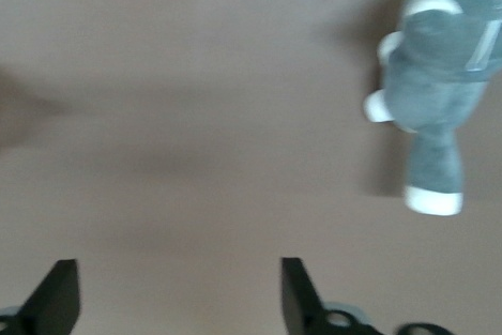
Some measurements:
TCP correction for the toy near [474, 16]: Right: 24 centimetres; up: 13 centimetres
forward reach from the fingertips to the toy near [474, 16]: 20 centimetres
